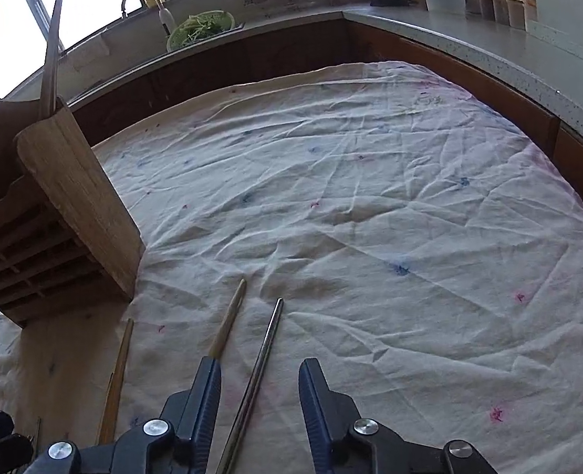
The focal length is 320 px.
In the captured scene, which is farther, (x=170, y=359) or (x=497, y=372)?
(x=170, y=359)

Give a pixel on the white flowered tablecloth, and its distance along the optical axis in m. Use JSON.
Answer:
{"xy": [407, 237], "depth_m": 0.192}

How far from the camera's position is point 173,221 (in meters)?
0.260

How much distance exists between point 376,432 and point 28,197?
0.653 ft

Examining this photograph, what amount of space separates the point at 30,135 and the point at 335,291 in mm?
194

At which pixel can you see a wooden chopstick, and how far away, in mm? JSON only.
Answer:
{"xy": [227, 321], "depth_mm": 176}

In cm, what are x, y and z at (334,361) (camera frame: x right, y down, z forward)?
(2.1, 5.9, 14.6)

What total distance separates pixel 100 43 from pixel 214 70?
853 mm

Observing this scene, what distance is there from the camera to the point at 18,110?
0.504 feet

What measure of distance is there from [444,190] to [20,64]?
2400 mm

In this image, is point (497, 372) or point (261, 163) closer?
point (497, 372)

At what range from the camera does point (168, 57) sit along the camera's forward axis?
0.958m

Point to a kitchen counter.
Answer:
(512, 59)

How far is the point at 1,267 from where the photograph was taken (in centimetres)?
16.4

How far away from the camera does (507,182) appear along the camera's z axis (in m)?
0.208

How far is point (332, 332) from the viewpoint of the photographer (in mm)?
157

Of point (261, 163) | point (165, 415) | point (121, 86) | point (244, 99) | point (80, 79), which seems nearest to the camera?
point (165, 415)

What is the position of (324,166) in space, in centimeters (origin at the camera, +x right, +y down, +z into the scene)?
(2.8, -5.9, 26.6)

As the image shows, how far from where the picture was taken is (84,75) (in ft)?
4.412

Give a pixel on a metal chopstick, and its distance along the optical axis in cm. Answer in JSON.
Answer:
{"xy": [250, 395], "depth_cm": 14.1}

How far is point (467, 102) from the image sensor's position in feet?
1.015
